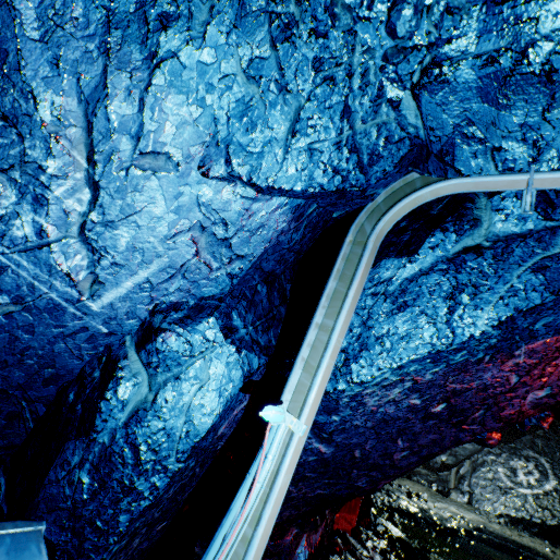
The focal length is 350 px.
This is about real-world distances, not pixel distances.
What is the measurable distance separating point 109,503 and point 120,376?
81 centimetres

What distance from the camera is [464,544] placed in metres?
9.58

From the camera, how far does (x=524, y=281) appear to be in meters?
2.05

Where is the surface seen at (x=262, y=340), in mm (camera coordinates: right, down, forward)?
(-136, 448, 2599)

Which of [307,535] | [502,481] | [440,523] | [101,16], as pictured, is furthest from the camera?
[502,481]

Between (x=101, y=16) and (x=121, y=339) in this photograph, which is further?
(x=121, y=339)

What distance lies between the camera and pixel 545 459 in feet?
46.6

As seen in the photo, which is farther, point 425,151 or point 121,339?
point 121,339

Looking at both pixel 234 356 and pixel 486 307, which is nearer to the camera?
pixel 486 307

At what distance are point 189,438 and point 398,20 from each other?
2.59m

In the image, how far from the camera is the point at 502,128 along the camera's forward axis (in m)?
1.84

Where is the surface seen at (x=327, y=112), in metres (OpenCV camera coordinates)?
(0.25, -0.90, 1.87)

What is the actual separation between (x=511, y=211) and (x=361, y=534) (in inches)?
245

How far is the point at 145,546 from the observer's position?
2653 millimetres

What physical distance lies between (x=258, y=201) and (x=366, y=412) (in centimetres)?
170

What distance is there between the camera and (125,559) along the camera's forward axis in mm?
2515

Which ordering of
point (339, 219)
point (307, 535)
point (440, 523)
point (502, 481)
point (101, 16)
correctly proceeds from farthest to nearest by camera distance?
point (502, 481) → point (440, 523) → point (307, 535) → point (339, 219) → point (101, 16)

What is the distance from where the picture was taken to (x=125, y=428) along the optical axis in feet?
7.23

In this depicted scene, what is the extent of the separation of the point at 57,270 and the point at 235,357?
121cm

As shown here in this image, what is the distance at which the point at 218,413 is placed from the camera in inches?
92.9

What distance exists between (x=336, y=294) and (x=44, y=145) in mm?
1765

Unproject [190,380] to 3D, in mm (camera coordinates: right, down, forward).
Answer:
(-599, 667, 2312)

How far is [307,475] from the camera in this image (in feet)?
10.3
